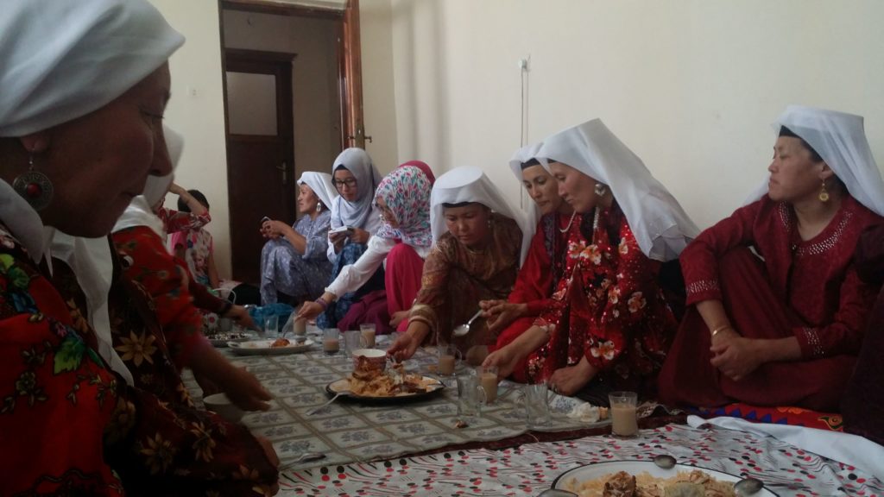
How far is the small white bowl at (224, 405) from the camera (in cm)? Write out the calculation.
Opposite edges: (204, 397), (243, 417)
Real span across the view: about 10.3 cm
Span in pixels = sqrt((243 - 204)^2 + (417 - 397)^2) = 44 px
Focal length: about 670 px
Depth = focal length * real span / span in pixels = 670 * 10.3 / 44 = 156.8 cm
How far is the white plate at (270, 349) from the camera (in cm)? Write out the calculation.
Opposite edges: (228, 347), (314, 346)
Real span across the view: about 36.8 cm
Span in pixels = sqrt((314 - 228)^2 + (347 - 346)^2) = 86 px
Depth = focal length * real span / span in pixels = 670 * 36.8 / 86 = 286.7 cm
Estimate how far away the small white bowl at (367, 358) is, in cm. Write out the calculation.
Opposite edges: (352, 358), (387, 358)
Real span across the view: about 12.8 cm
Span in pixels = 387 - 352 = 35 px
Depth = focal length * real span / span in pixels = 670 * 12.8 / 35 = 245.0 cm
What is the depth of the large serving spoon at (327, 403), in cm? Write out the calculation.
Opposite edges: (308, 416), (346, 391)
Real span across the view: about 13.8 cm
Span in pixels = sqrt((346 - 308)^2 + (416 - 391)^2) = 45 px
Depth = focal length * real span / span in pixels = 670 * 13.8 / 45 = 205.5 cm
